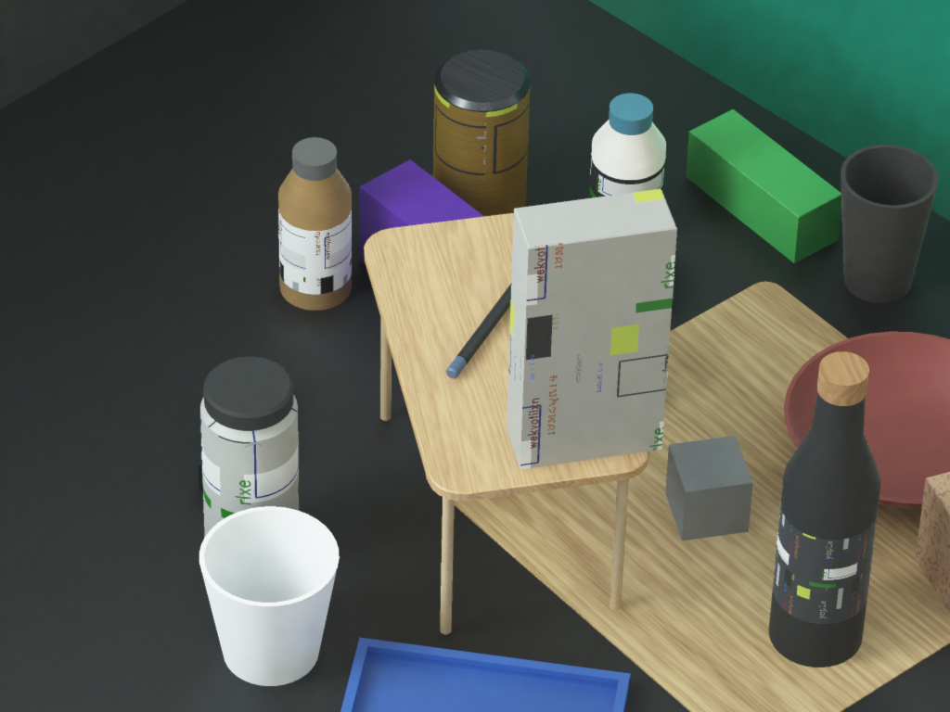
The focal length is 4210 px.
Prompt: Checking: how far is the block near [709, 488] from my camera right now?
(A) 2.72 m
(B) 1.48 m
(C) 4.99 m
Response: A

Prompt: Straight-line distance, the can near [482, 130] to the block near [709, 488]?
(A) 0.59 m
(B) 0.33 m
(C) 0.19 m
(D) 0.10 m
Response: B

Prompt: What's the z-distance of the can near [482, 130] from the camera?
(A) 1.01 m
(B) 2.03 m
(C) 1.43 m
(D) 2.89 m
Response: D

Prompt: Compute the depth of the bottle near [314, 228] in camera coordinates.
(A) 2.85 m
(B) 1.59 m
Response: A

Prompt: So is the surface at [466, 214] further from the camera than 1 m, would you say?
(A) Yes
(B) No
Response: A

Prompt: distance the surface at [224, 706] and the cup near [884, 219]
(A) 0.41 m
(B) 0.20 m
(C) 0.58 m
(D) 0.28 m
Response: C

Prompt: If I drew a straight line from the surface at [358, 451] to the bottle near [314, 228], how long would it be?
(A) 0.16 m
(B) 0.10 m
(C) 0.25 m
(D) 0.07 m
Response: A

